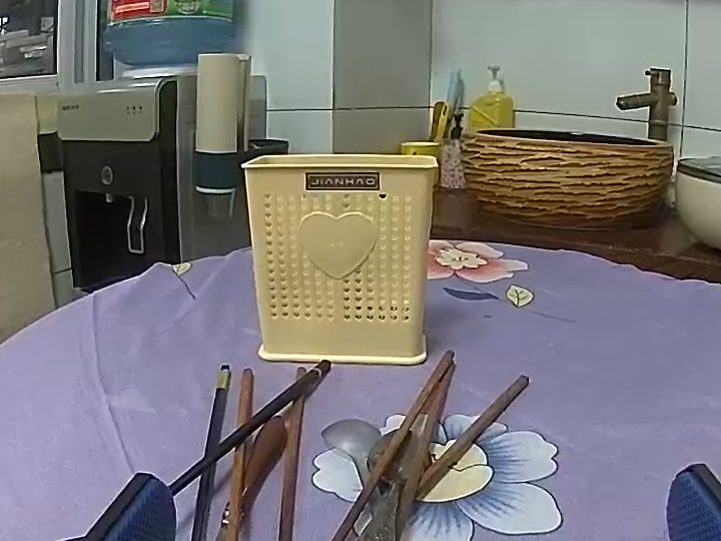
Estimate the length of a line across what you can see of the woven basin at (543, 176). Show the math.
Actual size ≈ 14.6 cm
Edge pixels: (563, 225), (569, 133)
Size in the image = sqrt((569 - 563)^2 + (225 - 133)^2) = 92 px
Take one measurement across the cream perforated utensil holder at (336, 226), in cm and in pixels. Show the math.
Actual size ≈ 13.0 cm
Edge pixels: (252, 256), (426, 260)
Size in the image = sqrt((426 - 252)^2 + (260 - 256)^2) = 174 px
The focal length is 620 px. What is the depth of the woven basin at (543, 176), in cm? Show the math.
Distance = focal length * actual size / size in the image = 620 * 14.6 / 92 = 98.4 cm
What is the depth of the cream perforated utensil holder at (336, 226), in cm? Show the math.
Distance = focal length * actual size / size in the image = 620 * 13.0 / 174 = 46.3 cm
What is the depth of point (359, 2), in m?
1.092
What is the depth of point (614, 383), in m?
0.440
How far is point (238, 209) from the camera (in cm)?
111.8
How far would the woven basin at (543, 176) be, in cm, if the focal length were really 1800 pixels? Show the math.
Distance = focal length * actual size / size in the image = 1800 * 14.6 / 92 = 285.7 cm
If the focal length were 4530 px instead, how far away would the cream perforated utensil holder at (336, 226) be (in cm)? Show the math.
Distance = focal length * actual size / size in the image = 4530 * 13.0 / 174 = 338.4 cm
